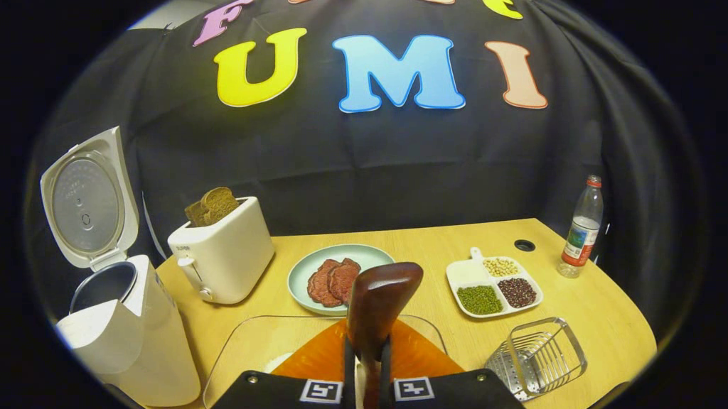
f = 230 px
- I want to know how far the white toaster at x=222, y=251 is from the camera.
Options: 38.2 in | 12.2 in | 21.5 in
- 12.2 in
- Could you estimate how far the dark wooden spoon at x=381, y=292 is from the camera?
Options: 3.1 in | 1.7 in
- 3.1 in
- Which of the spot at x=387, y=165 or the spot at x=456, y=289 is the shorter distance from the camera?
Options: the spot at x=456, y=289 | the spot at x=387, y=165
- the spot at x=456, y=289
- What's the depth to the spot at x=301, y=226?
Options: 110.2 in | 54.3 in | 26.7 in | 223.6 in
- 26.7 in
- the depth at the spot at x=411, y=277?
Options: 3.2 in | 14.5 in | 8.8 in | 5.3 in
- 3.2 in
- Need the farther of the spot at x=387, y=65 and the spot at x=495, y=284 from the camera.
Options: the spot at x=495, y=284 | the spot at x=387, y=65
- the spot at x=387, y=65
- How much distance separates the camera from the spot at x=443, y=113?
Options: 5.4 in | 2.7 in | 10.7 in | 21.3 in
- 21.3 in
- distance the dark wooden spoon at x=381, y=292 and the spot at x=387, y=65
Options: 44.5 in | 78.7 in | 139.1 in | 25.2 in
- 25.2 in
